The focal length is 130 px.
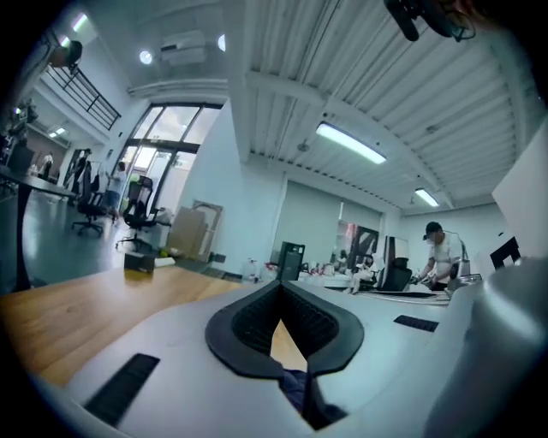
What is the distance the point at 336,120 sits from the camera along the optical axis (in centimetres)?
154.0

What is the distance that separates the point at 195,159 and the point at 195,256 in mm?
2244

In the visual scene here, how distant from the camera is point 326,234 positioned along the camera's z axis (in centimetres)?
330.3

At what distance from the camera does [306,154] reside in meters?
2.587

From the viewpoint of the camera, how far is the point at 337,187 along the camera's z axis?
328.9 centimetres

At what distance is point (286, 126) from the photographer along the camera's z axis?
1.930 metres

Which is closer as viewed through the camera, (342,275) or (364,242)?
(342,275)

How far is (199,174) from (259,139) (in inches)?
61.38

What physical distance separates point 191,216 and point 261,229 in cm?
152.9

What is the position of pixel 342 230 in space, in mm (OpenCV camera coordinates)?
(1810, 349, 3428)

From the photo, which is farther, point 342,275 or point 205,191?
point 342,275

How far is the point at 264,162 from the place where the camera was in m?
3.017

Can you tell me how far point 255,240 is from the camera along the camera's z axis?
2785 mm

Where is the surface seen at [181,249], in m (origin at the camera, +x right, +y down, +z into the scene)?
(-1.855, 0.602, 2.135)

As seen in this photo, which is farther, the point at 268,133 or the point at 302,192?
the point at 302,192

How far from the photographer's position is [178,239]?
7.191 ft

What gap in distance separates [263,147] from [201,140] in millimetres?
1978
